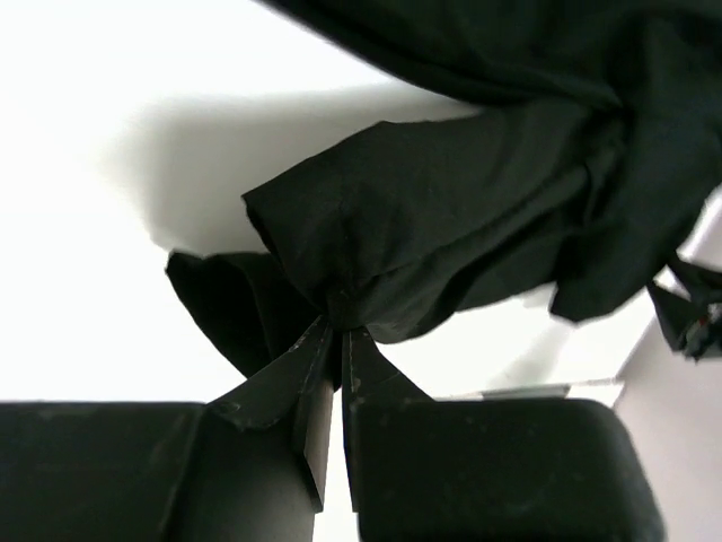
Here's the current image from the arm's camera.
What's the camera's distance to the surface at (301,433)? It's 0.074 m away.
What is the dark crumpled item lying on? A white surface
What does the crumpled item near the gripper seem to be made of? Black fabric
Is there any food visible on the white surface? No, there is no food visible there.
